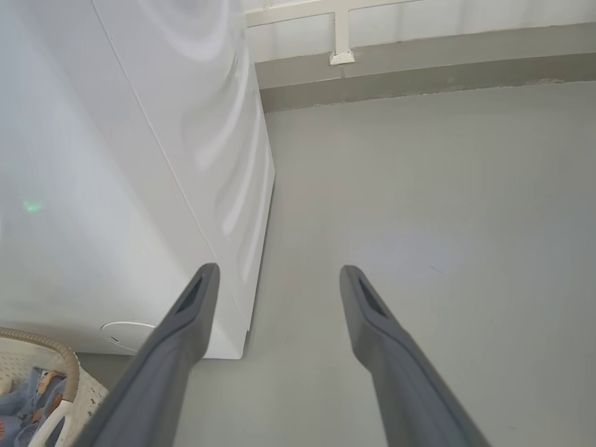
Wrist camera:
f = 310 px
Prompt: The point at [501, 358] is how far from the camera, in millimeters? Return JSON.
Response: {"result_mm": 363}

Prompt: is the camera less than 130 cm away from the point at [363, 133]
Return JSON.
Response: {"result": true}

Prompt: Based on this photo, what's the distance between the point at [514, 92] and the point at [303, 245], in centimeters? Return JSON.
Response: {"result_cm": 68.5}

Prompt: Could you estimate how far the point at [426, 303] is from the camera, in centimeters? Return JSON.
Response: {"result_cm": 42.5}

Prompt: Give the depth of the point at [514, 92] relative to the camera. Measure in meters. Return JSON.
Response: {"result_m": 0.780}

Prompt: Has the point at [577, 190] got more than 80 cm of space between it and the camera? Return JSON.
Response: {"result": false}

